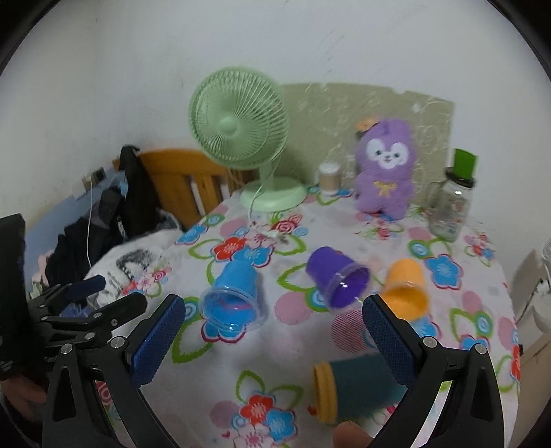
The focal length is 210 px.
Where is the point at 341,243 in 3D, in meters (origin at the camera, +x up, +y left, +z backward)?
(-0.013, -0.123, -0.377)

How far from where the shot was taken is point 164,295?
319mm

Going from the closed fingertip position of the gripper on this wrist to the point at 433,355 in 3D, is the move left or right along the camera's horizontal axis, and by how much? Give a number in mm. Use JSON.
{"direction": "right", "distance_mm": 59}

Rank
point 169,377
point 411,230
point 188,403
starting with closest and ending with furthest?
point 188,403
point 169,377
point 411,230

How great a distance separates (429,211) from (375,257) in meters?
0.254

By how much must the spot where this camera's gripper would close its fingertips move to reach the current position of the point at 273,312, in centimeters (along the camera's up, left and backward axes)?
(-6.9, 0.1, -15.1)

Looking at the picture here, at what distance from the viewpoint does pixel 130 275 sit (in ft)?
1.549

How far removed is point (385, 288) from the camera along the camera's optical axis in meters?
0.229

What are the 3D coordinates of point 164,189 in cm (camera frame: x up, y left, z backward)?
(21.3, 49.9, -86.2)

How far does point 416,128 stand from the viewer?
1.186 ft

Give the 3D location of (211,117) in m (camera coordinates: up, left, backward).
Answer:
(0.229, 0.120, -0.352)

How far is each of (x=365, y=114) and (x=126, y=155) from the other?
3.074ft

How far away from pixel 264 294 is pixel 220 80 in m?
0.381

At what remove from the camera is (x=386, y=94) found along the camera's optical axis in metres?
0.351

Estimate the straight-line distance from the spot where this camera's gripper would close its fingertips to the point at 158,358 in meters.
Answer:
0.079

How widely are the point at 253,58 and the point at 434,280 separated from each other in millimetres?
649

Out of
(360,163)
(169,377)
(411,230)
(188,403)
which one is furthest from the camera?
(360,163)

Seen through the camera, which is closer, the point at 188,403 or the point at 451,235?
the point at 188,403

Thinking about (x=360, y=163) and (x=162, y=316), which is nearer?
(x=162, y=316)

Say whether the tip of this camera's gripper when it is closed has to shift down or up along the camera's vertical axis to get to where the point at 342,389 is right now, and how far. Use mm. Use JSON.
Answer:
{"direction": "down", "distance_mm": 96}

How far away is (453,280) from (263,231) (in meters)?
0.382

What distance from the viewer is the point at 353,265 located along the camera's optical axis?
0.236 metres

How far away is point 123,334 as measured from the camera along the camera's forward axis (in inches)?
9.86

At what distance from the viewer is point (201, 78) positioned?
0.506 meters

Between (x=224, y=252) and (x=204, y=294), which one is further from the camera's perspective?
(x=224, y=252)

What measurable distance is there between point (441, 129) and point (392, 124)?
0.130 m

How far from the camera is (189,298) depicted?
311 mm
